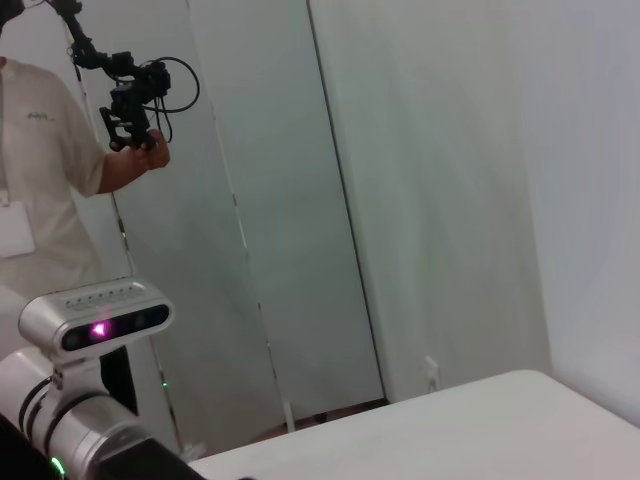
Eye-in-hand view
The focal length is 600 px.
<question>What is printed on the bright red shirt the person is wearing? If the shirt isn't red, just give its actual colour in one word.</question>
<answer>Beige</answer>
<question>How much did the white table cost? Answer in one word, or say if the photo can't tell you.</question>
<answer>Unknown</answer>
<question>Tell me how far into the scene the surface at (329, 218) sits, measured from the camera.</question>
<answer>Approx. 1.960 meters</answer>
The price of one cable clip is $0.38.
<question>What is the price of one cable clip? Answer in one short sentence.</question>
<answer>One cable clip costs $0.38.</answer>
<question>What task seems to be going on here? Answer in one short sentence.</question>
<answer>A person seems to be holding or guiding a black mechanical arm by hand.</answer>
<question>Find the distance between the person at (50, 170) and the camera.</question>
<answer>Approx. 1.195 meters</answer>
